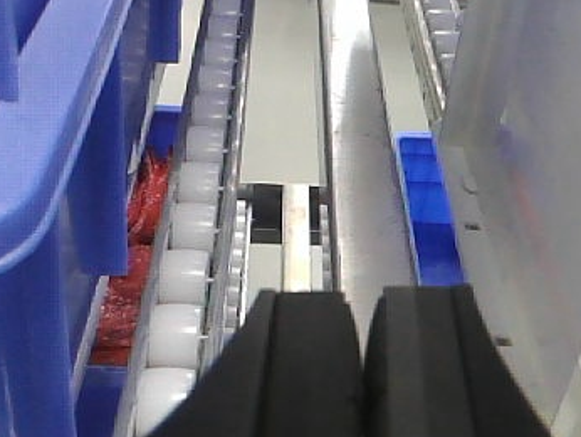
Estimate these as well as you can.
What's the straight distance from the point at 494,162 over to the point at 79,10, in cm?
About 24.8 cm

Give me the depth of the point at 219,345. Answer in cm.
About 39.5 cm

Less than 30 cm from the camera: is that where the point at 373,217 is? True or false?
False

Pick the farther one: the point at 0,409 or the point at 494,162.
The point at 494,162

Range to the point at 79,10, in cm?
About 23.6 cm

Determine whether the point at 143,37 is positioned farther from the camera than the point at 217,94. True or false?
False

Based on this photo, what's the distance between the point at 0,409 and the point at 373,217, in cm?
About 21.0 cm

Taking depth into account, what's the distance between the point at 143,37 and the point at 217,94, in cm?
About 9.6 cm

